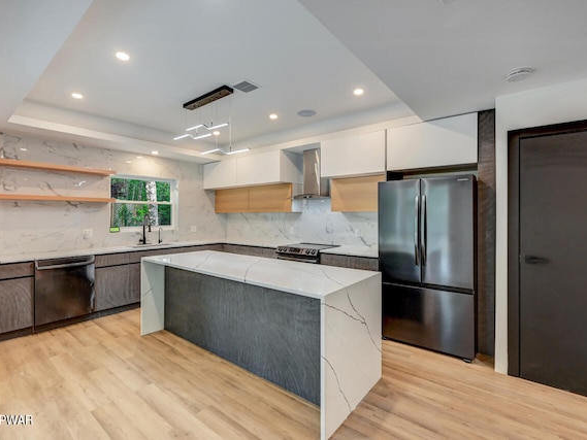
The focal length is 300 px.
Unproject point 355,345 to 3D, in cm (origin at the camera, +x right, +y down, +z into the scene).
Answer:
(43, 87, 209)

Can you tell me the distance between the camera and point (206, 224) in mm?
5744

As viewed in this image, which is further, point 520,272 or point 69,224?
point 69,224

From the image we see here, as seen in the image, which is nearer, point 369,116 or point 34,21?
point 34,21

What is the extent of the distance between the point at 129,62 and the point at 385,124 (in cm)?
272

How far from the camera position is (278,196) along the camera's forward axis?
4.88 metres

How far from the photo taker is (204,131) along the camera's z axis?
4.50 metres

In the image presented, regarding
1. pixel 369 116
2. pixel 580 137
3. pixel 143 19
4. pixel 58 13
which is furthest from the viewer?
pixel 369 116

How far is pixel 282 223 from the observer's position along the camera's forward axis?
519cm

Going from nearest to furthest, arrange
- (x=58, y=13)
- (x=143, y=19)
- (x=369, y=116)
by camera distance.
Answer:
(x=58, y=13)
(x=143, y=19)
(x=369, y=116)

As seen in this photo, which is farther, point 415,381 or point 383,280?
point 383,280

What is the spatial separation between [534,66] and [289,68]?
1776 millimetres

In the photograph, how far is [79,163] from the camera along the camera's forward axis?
4.08m

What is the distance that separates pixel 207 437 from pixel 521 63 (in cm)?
314

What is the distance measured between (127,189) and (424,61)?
4.48 meters

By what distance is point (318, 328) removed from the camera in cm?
208

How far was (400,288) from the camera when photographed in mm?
3203

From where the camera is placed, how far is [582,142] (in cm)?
230

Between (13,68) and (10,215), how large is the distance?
2.37 m

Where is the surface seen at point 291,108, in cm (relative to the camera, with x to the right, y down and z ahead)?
(-3, -133, 361)

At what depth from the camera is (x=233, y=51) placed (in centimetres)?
230

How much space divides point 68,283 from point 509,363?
15.3ft

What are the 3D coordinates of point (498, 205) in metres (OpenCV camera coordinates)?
(1.78, -0.13, 2.67)
